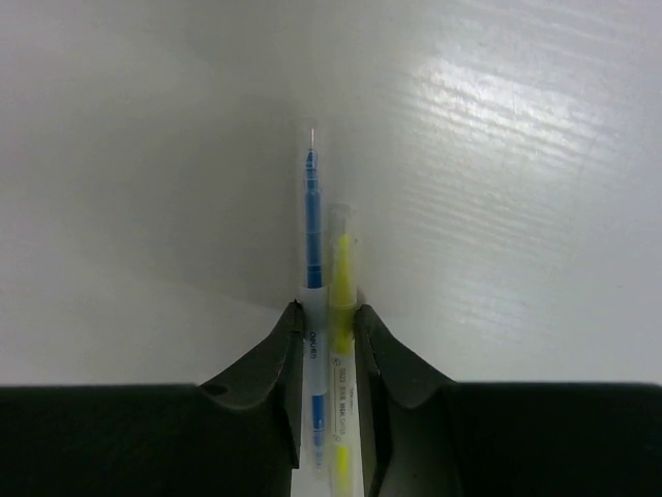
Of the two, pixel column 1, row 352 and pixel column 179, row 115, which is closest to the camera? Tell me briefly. Pixel column 179, row 115.
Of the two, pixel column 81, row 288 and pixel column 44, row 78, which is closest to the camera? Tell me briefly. Pixel column 44, row 78.
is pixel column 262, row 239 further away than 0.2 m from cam no
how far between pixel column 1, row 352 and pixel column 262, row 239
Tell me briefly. 0.124 m
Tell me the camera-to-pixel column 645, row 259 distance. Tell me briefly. Pixel column 645, row 259 sits about 0.135 m away.
